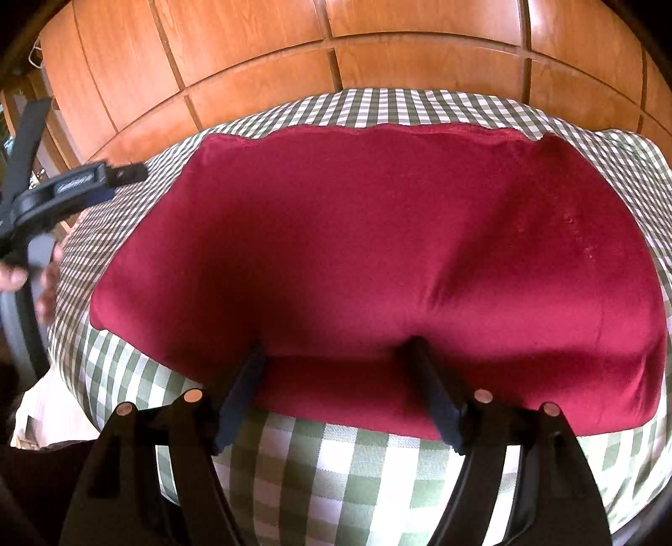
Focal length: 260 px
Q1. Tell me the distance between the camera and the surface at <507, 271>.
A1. 10.8 cm.

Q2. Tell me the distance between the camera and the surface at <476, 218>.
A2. 13.3 cm.

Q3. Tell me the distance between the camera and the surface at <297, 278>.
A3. 13.2 cm.

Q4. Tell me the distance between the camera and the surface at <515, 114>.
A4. 28.2 cm.

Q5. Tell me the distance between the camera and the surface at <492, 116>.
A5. 29.2 cm.

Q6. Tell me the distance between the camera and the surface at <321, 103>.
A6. 40.4 cm.

